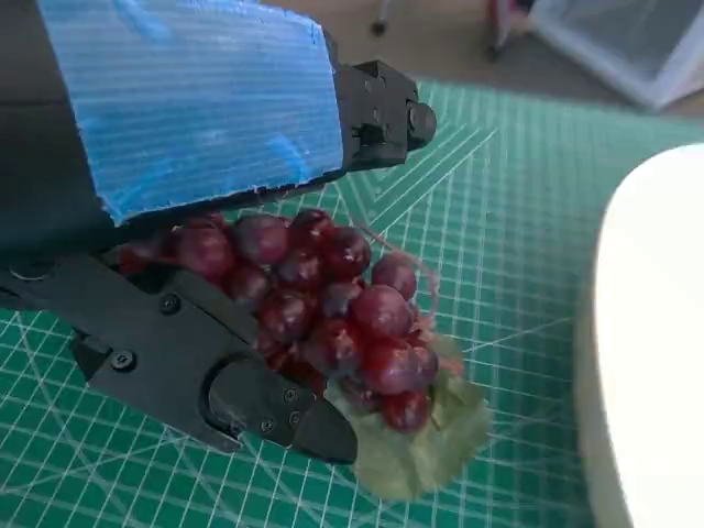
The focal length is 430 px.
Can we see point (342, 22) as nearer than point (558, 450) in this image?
No

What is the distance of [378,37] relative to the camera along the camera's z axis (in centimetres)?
141.5

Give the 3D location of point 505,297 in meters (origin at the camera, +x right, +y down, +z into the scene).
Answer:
(0.075, 0.015, 0.209)

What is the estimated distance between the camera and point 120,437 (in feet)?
0.539

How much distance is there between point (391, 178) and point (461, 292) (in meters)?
0.083

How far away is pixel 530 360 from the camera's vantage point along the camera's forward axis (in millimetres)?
190

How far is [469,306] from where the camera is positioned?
0.205 m

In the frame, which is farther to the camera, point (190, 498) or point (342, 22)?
point (342, 22)

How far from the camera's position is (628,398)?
0.589 ft

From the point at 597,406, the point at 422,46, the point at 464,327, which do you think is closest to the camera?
the point at 597,406

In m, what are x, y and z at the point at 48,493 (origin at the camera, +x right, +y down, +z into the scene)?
(-0.108, 0.081, 0.153)

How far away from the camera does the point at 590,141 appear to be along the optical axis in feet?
0.928

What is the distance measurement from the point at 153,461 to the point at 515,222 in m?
0.206

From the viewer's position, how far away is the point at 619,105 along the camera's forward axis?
1.301 m

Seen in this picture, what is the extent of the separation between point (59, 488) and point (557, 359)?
0.669 feet

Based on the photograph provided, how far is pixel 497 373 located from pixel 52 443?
0.180 meters

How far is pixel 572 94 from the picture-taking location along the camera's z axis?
4.306ft

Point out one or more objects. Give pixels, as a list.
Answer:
- pale green leaf [424,446]
